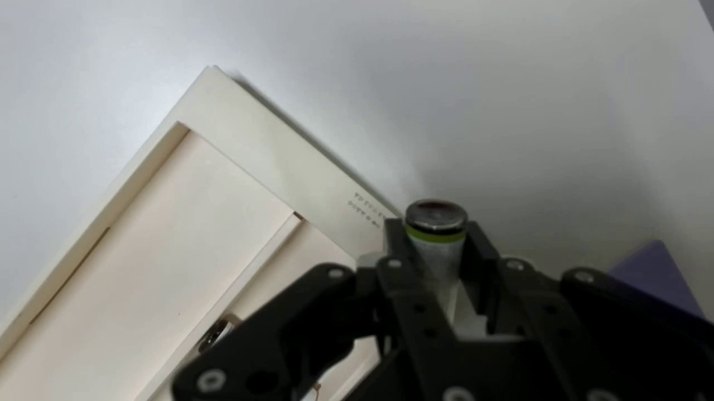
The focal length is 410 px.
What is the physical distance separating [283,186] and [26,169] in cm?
16.1

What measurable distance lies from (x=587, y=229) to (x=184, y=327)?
0.28m

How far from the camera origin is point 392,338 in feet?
0.34

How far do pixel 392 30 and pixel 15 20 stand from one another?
22.2 cm

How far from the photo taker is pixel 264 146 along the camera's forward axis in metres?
0.23

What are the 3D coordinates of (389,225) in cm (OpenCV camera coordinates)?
(1.2, 0.9, 16.0)

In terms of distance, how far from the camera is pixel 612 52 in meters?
0.27

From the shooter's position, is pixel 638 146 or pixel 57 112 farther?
pixel 638 146

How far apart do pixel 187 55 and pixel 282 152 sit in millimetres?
88

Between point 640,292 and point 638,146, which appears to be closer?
point 640,292

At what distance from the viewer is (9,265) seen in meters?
0.25

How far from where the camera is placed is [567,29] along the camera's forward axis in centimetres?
26.4

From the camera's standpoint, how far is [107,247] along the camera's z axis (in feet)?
0.85

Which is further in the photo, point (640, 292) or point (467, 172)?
point (467, 172)

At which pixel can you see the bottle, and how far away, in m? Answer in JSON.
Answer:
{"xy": [439, 252], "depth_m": 0.153}

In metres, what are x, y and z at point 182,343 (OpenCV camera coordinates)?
(-0.112, 0.090, 0.260)

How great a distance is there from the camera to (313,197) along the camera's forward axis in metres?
0.24

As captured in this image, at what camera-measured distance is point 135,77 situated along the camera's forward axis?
24.9 centimetres
